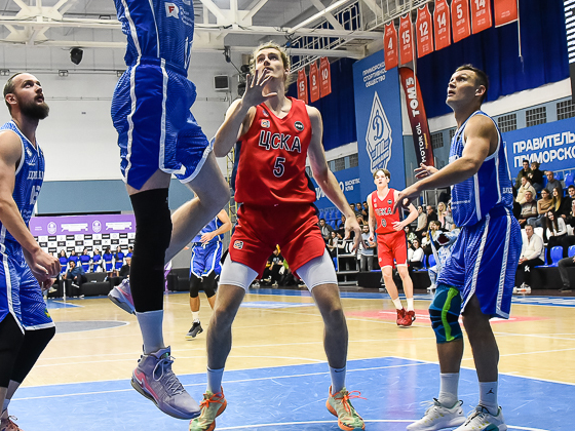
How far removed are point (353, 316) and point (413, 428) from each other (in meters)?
8.25

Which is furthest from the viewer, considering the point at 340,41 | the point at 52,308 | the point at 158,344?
the point at 340,41

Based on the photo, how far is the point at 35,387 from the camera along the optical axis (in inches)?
245

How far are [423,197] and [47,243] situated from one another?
38.2 feet

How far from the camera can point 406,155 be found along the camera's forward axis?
2224cm

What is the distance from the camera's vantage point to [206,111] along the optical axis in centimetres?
3170

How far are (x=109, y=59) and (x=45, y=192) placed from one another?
516cm

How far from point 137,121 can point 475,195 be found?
1712 mm

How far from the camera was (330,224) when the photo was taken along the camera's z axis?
25.4m

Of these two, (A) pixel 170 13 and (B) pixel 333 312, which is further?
(B) pixel 333 312

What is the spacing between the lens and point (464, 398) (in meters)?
4.86

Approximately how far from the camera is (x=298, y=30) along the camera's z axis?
2296cm

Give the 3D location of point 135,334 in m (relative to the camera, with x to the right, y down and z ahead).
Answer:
(-1.93, 1.49, 11.01)

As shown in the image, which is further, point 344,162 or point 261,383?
point 344,162

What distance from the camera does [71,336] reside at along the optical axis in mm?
11110

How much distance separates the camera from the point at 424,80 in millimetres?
22639

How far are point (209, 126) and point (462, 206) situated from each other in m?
27.5

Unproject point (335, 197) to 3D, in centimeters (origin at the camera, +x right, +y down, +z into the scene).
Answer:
(27, -10, 491)

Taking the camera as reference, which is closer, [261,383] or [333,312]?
[333,312]

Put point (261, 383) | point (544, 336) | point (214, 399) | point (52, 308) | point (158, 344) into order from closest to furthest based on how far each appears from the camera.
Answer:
point (158, 344)
point (214, 399)
point (261, 383)
point (544, 336)
point (52, 308)

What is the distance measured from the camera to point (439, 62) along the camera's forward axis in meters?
22.0

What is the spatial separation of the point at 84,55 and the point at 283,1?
23.9 ft

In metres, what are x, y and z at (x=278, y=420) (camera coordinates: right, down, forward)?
(-0.05, 1.05, 4.53)
